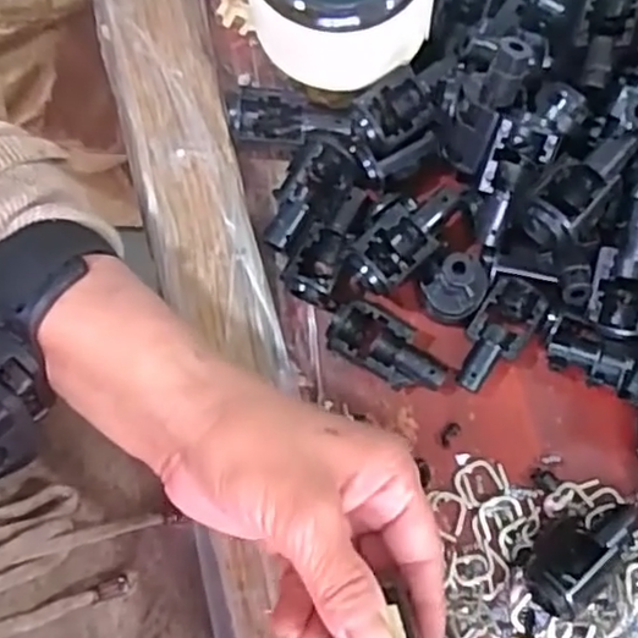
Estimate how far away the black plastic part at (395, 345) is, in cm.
32.7
